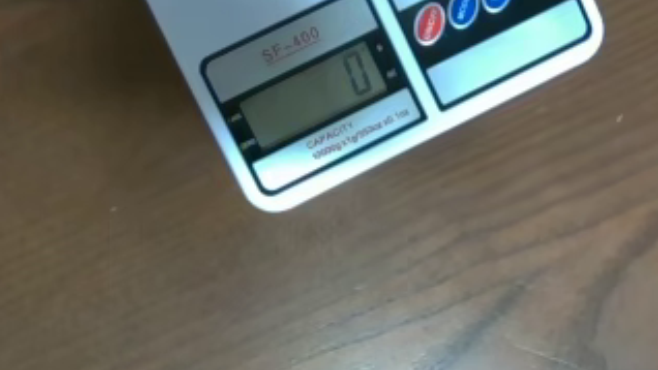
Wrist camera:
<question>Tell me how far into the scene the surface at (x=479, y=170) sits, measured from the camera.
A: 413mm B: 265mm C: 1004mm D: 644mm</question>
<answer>B: 265mm</answer>
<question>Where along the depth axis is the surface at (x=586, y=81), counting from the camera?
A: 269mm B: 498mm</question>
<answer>A: 269mm</answer>
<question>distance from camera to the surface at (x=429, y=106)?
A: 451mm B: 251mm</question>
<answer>B: 251mm</answer>
